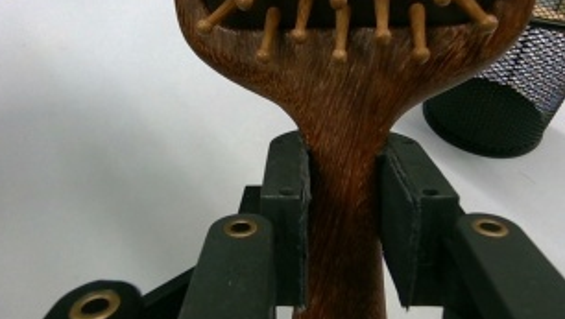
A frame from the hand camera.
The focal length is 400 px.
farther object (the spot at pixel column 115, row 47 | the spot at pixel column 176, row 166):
the spot at pixel column 115, row 47
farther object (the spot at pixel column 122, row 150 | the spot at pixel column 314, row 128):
the spot at pixel column 122, row 150
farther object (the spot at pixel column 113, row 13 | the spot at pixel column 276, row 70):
the spot at pixel column 113, row 13
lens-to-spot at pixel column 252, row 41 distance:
8.3 centimeters
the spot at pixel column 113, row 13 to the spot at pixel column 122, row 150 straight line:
19.0 centimeters
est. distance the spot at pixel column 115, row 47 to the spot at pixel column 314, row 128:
30.8 centimeters
